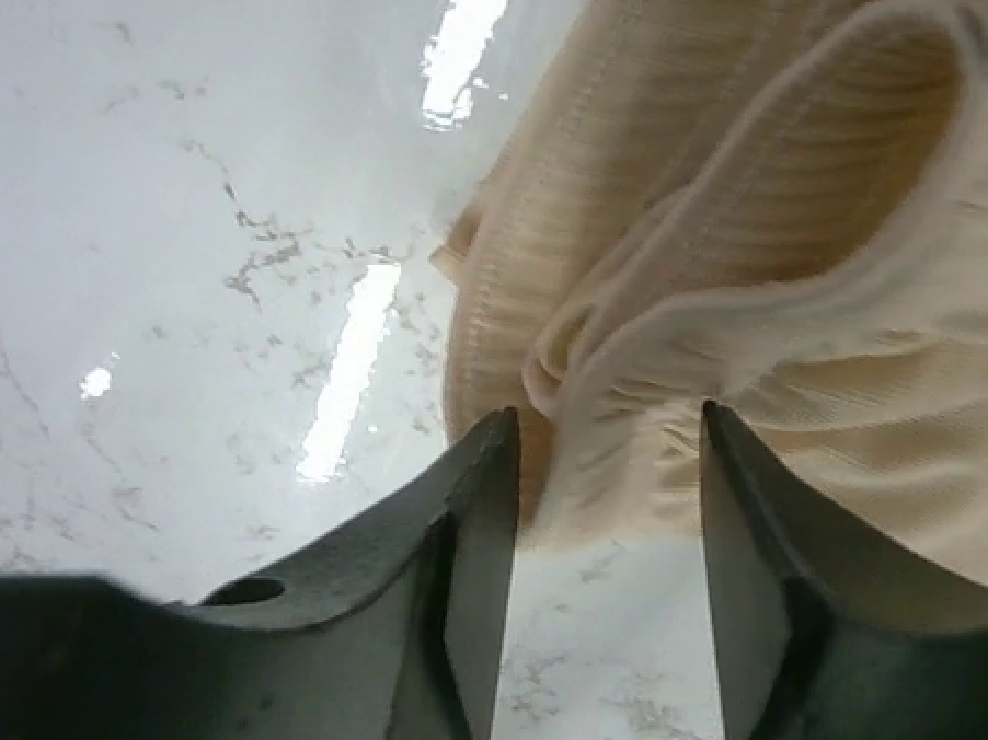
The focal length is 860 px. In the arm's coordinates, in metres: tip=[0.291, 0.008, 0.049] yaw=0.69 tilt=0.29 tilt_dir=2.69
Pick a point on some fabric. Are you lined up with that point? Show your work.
Fabric: pixel (901, 158)
Where the gripper would land: (606, 422)
Offset right in the picture ≈ 0.045 m
Offset up in the picture ≈ 0.045 m
Picture right, in the arm's axes = (cos(yaw), sin(yaw)) = (cos(0.69), sin(0.69)) = (0.771, 0.637)
Picture up, in the arm's axes = (-sin(yaw), cos(yaw)) = (-0.637, 0.771)
Move = offset right · picture right + offset up · picture up = 0.045 · (0.771, 0.637) + 0.045 · (-0.637, 0.771) = (0.006, 0.063) m
Target = tip + move = (0.291, 0.008) + (0.006, 0.063) = (0.297, 0.071) m
Distance to move = √(0.006² + 0.063²) = 0.063 m
Lined up (within 0.02 m)? 0.063 ≥ 0.02, so no
